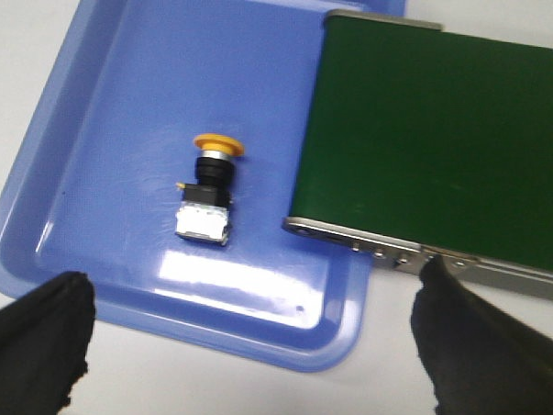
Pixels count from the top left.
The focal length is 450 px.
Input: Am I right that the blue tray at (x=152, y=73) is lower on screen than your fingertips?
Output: no
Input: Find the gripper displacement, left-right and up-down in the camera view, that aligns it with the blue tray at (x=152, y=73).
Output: 8.6 centimetres left / 3.9 centimetres up
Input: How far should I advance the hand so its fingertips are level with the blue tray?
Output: 30.2 centimetres
